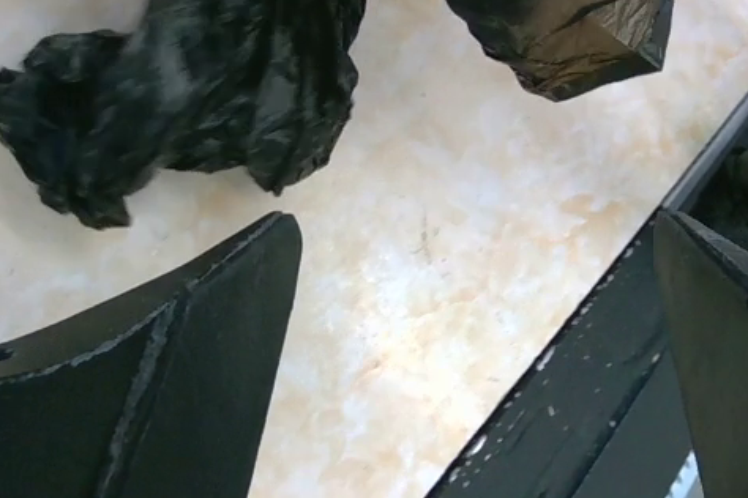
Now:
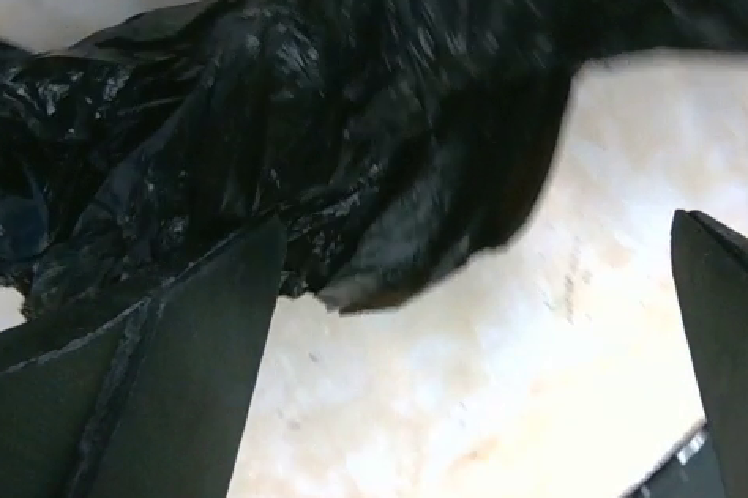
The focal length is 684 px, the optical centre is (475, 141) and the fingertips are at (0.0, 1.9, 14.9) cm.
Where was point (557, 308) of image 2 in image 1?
[420, 254]
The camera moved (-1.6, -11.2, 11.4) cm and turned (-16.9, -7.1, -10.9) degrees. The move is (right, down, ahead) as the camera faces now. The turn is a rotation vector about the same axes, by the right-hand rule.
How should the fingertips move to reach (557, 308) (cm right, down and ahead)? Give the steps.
Same point in image 1: (420, 254)
Lens distortion: small
With the camera's turn undone = (420, 254) rotated by (16.9, 7.1, 10.9) degrees = (504, 47)
Parallax in y = 47 - 308 = -261 px
Pixels from centre = 47 - 141 = -94 px
Depth = (focal length * move down - pixels from centre * move ahead) / parallax = (684 * (-11.2) - (-94) * 11.4) / (-261) = (-7660.8 - (-1071.6)) / (-261) = -6589.2 / (-261) = 25.2 cm
Right of the camera = (x - centre x) * depth / focal length = (557 - 475) * 25.2 / 684 = 3.0 cm
Down from the camera = (y - centre y) * depth / focal length = (308 - 141) * 25.2 / 684 = 6.2 cm
Offset = (right, down, depth) - fingertips = (3.0, 6.2, 25.2) - (0.0, 1.9, 14.9) = (3.0, 4.3, 10.3) cm
Between the fingers? no
